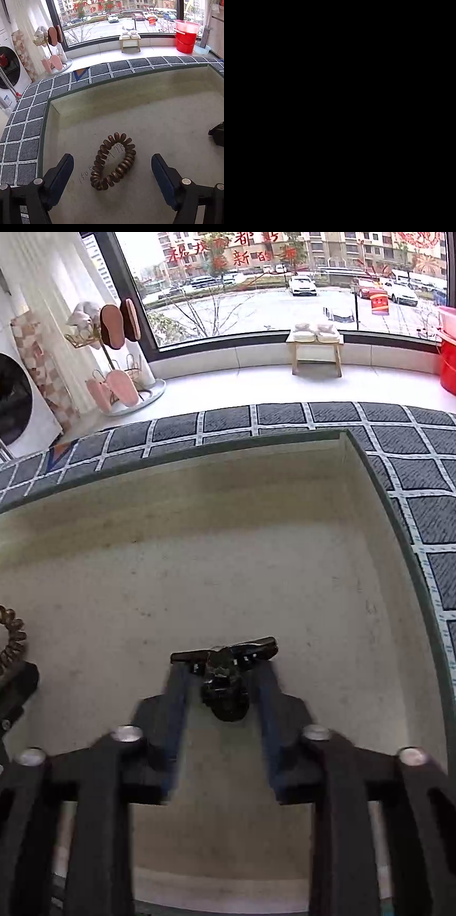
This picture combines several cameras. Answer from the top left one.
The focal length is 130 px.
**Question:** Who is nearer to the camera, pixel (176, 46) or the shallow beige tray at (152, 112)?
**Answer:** Looks like the shallow beige tray at (152, 112).

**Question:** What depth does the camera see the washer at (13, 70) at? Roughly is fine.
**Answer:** 1.10m, roughly.

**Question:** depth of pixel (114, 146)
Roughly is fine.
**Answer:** 0.14m.

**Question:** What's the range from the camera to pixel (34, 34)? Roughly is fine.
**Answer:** About 1.13m.

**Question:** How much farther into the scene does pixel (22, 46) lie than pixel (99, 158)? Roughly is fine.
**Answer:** About 1.00m further away.

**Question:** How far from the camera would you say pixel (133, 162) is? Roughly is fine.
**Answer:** It's about 0.12m away.

